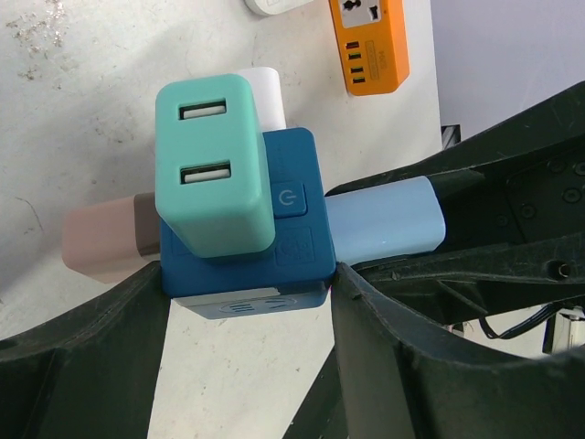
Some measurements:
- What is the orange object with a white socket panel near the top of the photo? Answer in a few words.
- a power strip
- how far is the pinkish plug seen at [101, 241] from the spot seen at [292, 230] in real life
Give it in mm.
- Around 70 mm, point to point.
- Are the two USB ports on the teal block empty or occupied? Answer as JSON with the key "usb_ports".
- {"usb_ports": "empty"}
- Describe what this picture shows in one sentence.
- A black gripper holds a dark blue cube with a teal USB charger and other coloured blocks attached to it, above a whitish surface with an orange power strip nearby.
